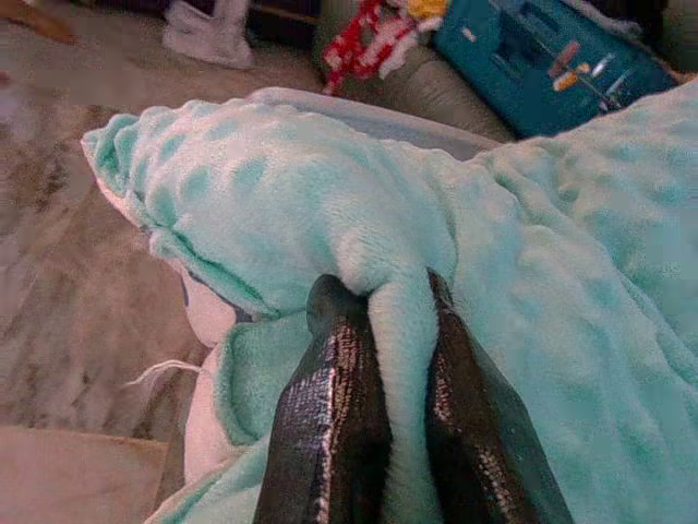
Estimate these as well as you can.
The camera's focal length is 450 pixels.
lens-to-surface at <592, 86> distance: 0.916 metres
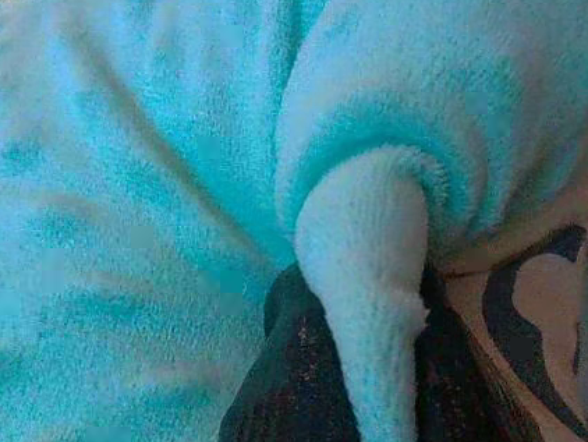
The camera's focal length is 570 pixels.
lens-to-surface at <219, 282> distance: 0.101 metres
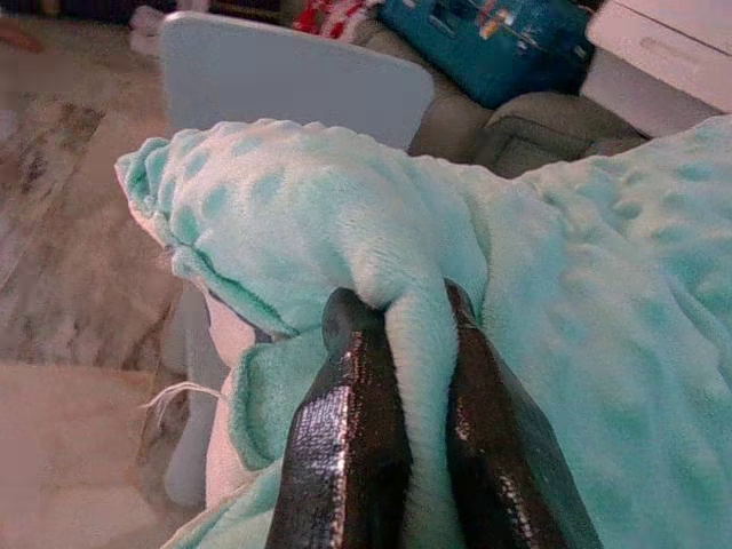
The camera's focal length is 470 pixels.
lens-to-surface at <431, 280> distance: 0.075 metres
